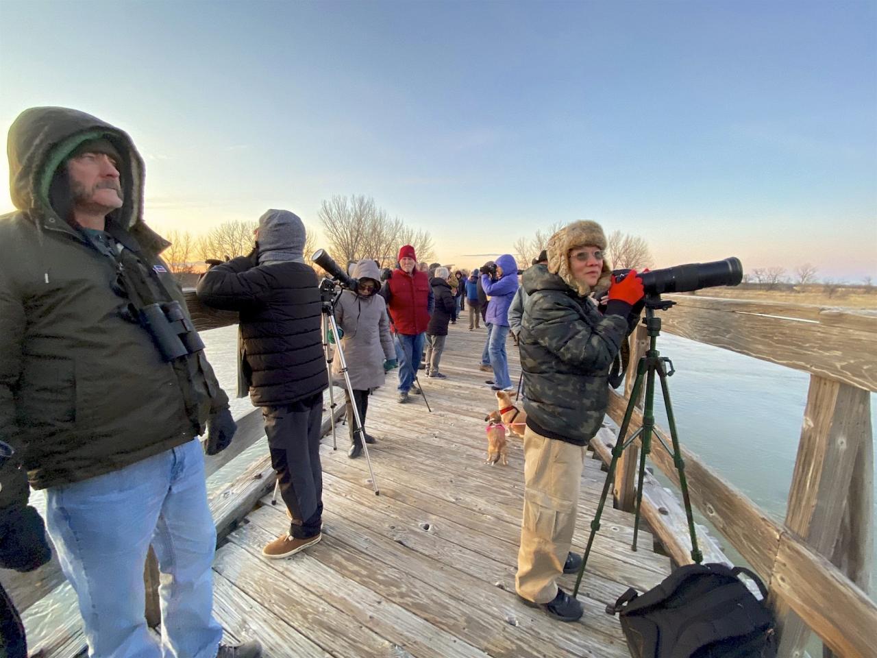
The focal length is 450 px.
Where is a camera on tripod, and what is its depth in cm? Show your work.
Position in the image: (688, 276)
Opposite edges: (616, 279), (742, 271)
Span in the image = √((742 − 616)² + (279 − 271)²) = 126 px
Physical span ≈ 42.6 cm
Distance from the camera = focal length × physical span / span in the image = 450 × 42.6 / 126 = 152.1 cm
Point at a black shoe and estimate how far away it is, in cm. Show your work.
Position in the image: (560, 606)
Opposite edges: (517, 597), (584, 611)
Span in the image = √((584 − 517)² + (611 − 597)²) = 68 px
Physical span ≈ 25.9 cm
Distance from the camera = focal length × physical span / span in the image = 450 × 25.9 / 68 = 171.4 cm
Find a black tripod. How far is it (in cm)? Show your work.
Position in the image: (647, 434)
Opposite edges: (575, 595), (660, 297)
Span in the image = √((660 − 575)² + (595 − 297)²) = 310 px
Physical span ≈ 112.6 cm
Distance from the camera = focal length × physical span / span in the image = 450 × 112.6 / 310 = 163.5 cm
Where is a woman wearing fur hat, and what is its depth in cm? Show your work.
Position in the image: (564, 400)
Opposite edges: (544, 607), (586, 221)
Span in the image = √((586 − 544)² + (607 − 221)²) = 388 px
Physical span ≈ 142.0 cm
Distance from the camera = focal length × physical span / span in the image = 450 × 142.0 / 388 = 164.7 cm
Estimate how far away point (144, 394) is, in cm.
119.4
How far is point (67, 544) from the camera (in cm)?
115.9
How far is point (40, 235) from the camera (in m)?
1.096
